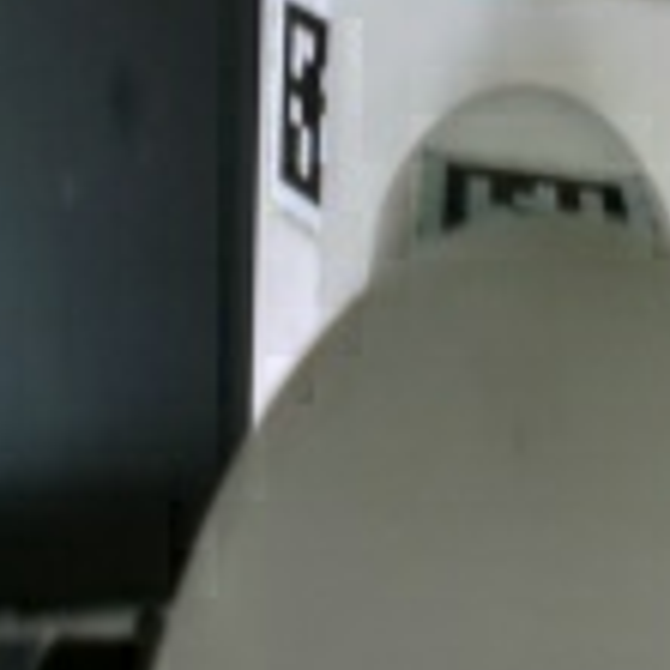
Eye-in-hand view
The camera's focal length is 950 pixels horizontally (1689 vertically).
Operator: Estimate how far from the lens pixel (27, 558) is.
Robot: about 215 mm
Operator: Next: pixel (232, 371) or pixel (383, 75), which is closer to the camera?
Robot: pixel (383, 75)
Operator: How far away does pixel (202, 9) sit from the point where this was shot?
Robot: about 186 mm
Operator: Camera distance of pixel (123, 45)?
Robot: about 189 mm
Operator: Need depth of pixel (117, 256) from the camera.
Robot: about 198 mm
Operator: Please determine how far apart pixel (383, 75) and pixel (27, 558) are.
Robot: about 124 mm
